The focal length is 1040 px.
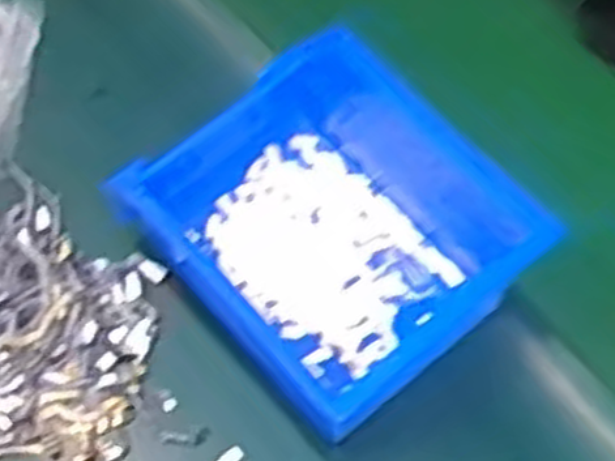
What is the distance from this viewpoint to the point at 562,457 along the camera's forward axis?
40.5cm

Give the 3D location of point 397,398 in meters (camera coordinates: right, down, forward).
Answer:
(0.035, 0.065, 0.410)

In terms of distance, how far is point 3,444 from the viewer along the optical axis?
398 mm

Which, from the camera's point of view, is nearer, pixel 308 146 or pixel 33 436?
pixel 33 436

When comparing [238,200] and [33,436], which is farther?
[238,200]

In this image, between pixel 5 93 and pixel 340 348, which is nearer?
pixel 340 348

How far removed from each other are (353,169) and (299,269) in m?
0.052

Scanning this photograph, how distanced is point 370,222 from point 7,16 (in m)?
0.198

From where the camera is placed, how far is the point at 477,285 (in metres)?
0.370

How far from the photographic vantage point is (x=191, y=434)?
15.92 inches

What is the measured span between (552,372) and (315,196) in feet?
0.390

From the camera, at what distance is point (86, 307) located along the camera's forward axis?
41.9 centimetres

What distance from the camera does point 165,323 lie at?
423 millimetres

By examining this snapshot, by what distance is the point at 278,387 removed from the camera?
0.412 metres

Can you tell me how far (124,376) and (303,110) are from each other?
0.136 metres

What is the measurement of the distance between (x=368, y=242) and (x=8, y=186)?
159mm

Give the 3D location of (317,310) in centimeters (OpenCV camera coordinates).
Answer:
(0.4, 3.2, 42.3)

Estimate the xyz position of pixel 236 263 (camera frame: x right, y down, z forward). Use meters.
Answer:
(-0.030, 0.014, 0.438)

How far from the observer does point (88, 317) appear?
0.417 m

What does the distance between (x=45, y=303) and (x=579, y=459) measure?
0.217 meters

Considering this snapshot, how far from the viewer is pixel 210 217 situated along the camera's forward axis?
44.2cm
